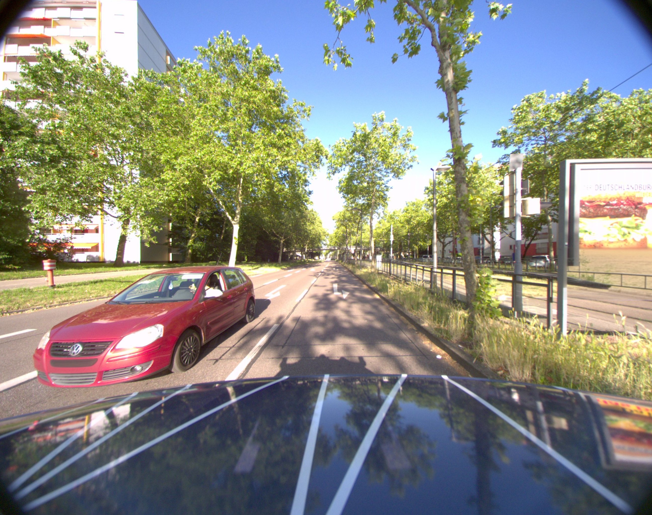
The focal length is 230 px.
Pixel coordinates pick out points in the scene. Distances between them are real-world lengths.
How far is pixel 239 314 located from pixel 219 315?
0.90 m

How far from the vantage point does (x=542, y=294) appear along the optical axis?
3.66 meters

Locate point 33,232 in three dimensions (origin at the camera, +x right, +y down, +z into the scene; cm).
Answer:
(-1828, -169, 1423)

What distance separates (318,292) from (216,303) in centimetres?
746

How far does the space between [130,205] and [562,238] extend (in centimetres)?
2229

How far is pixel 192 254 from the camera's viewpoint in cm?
3455

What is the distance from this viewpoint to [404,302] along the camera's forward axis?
24.4ft

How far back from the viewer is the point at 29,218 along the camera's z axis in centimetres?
1432

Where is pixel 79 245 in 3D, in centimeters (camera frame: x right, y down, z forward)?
(-3612, -217, 3337)

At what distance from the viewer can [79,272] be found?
1613 centimetres

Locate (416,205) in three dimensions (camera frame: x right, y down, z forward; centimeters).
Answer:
(1610, -986, 4129)

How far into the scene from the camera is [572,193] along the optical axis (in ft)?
10.4

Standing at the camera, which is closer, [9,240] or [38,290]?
[38,290]

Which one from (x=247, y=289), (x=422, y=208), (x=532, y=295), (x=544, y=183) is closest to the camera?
(x=532, y=295)

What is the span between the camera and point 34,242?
47.9ft

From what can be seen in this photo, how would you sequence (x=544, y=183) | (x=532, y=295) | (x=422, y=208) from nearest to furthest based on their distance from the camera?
(x=532, y=295) < (x=544, y=183) < (x=422, y=208)

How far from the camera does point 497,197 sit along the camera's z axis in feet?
103

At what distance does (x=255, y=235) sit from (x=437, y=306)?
4410cm

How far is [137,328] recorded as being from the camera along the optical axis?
2.97 meters

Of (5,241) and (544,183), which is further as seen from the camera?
(544,183)

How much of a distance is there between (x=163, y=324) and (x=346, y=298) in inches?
275

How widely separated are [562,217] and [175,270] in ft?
79.0
